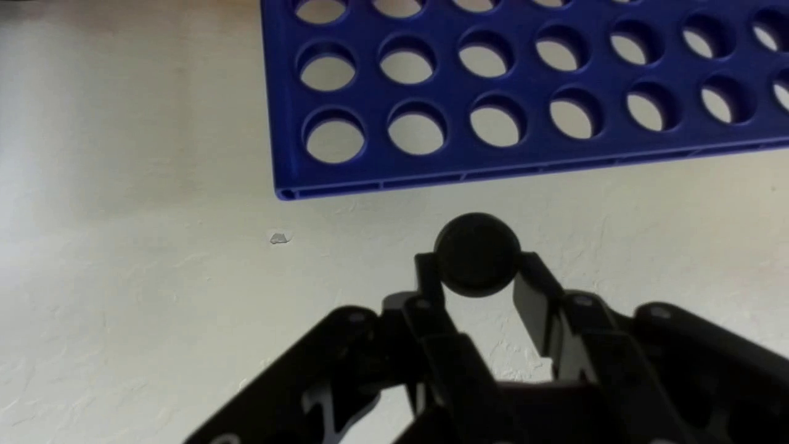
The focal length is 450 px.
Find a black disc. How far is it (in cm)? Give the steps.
Pixel: (478, 245)
Edge pixels: (468, 214), (489, 294)
Size in pixels = √((489 - 468)² + (294 - 214)²) = 83 px
Physical size ≈ 3.0 cm
Depth = focal length × physical size / size in pixels = 450 × 3.0 / 83 = 16.3 cm
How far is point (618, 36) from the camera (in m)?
0.213
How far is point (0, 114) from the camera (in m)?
0.347
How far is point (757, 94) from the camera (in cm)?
20.0
